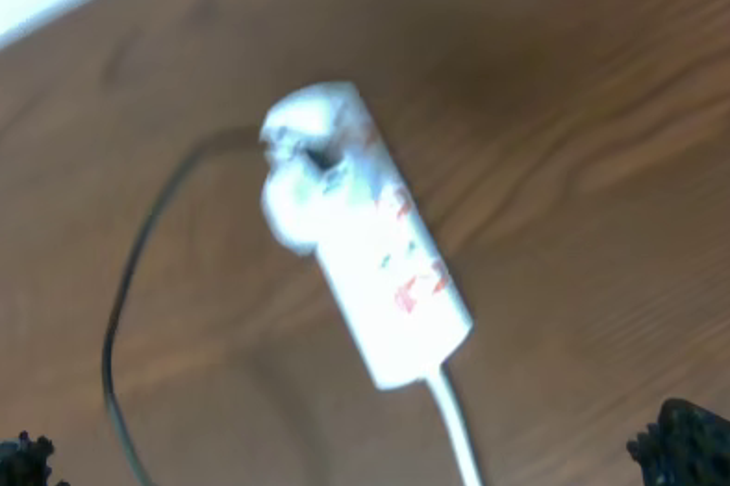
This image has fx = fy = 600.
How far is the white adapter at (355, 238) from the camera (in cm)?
39.1
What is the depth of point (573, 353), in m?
0.369
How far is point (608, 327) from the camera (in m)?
0.368
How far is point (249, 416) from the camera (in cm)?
40.6
